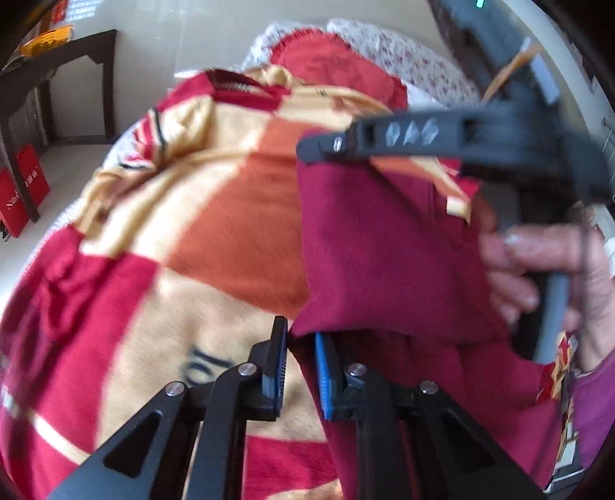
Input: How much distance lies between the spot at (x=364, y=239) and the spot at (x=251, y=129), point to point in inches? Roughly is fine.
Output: 7
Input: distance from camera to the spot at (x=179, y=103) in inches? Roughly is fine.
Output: 8
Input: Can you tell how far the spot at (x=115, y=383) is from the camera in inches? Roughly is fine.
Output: 3
